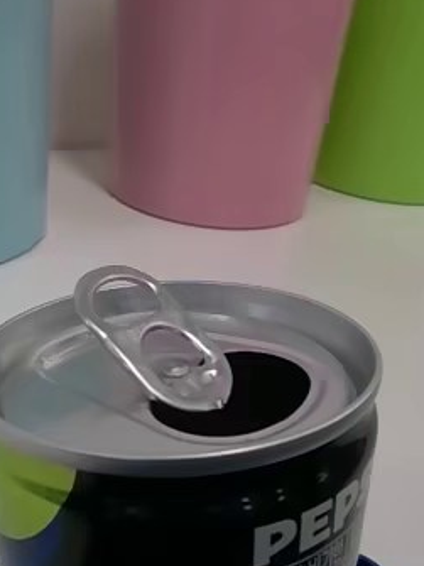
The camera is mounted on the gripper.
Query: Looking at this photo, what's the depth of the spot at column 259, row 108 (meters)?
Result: 0.420 meters
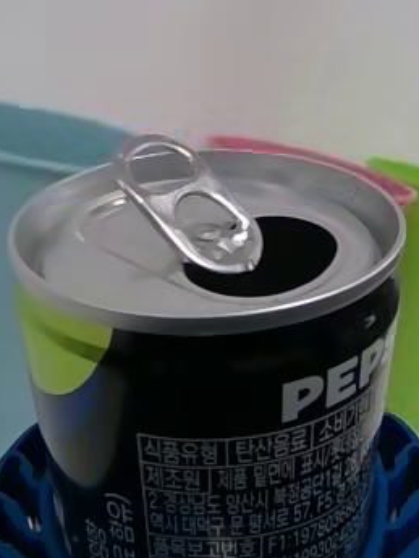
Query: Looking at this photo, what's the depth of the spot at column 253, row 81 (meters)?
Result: 0.567 meters
